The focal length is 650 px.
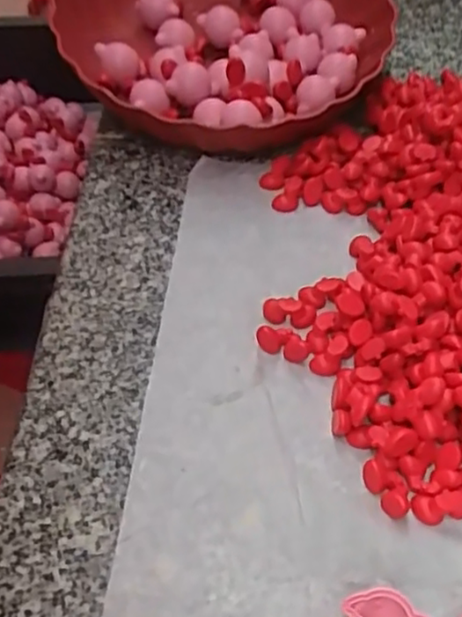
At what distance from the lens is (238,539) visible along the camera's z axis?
0.31m

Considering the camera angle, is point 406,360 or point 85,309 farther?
point 85,309

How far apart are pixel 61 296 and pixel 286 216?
6.24 inches

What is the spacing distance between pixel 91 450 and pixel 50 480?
0.083ft

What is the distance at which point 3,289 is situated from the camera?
1.935 feet

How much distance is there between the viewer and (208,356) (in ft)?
1.23

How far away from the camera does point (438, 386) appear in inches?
12.69

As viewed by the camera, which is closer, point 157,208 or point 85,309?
point 85,309

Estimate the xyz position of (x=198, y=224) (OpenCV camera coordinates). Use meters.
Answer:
(-0.021, -0.053, 0.441)

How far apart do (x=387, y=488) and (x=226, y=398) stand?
99mm

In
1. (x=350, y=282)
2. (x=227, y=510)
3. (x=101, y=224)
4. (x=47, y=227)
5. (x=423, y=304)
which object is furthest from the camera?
(x=47, y=227)

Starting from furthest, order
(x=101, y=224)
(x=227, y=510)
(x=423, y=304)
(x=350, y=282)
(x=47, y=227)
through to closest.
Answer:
1. (x=47, y=227)
2. (x=101, y=224)
3. (x=350, y=282)
4. (x=423, y=304)
5. (x=227, y=510)

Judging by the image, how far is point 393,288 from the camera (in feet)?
1.21

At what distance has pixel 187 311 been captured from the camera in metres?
0.40

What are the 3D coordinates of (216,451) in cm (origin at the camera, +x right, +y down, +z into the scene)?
(-0.8, 7.6, 33.9)

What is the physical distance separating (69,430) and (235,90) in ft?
0.85

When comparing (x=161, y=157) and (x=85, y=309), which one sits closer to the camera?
(x=85, y=309)

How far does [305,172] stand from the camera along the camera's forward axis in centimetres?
45.7

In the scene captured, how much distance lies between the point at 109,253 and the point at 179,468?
0.16 m

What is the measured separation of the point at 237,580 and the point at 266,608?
19 millimetres

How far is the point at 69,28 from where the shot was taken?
1.742 ft

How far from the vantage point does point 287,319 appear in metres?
0.39

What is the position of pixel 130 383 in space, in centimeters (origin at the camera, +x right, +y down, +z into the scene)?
(-5.6, 4.3, 36.8)
